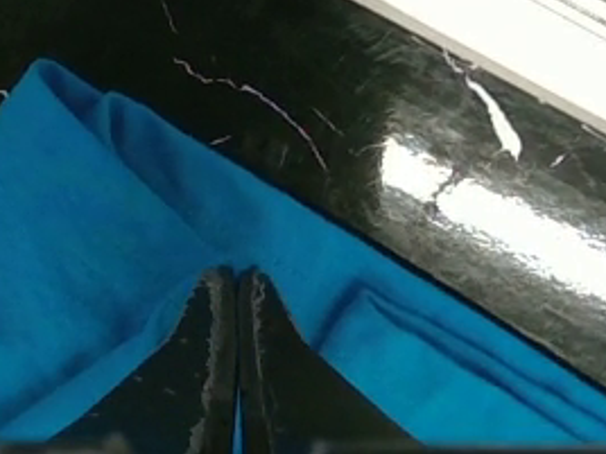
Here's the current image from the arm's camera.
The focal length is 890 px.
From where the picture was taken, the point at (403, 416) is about 18.5 cm away.
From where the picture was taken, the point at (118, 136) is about 17.3 cm away.
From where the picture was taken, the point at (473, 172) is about 18.1 cm away.
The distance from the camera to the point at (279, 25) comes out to 17.2 cm.
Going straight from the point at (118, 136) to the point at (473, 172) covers 7.1 cm.
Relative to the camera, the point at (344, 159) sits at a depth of 18.0 cm.
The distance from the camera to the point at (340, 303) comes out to 18.2 cm.
